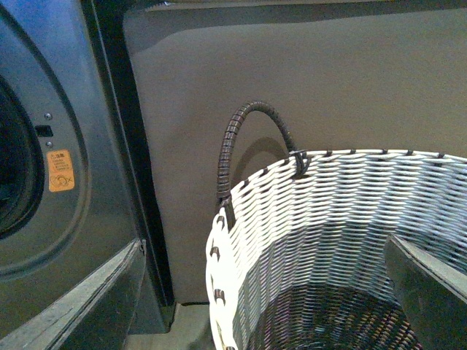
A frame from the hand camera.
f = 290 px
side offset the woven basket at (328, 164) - right 0.116 m
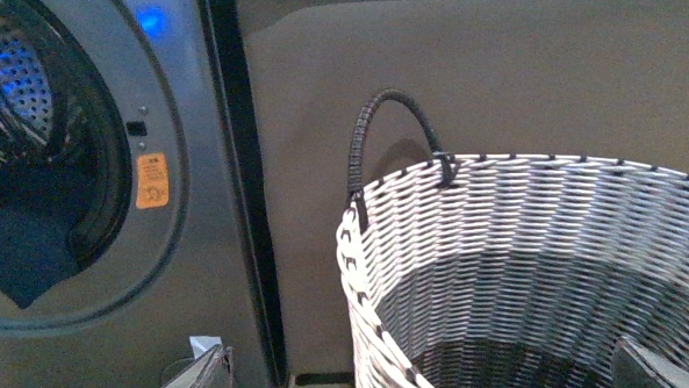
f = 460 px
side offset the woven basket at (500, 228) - right 0.108 m
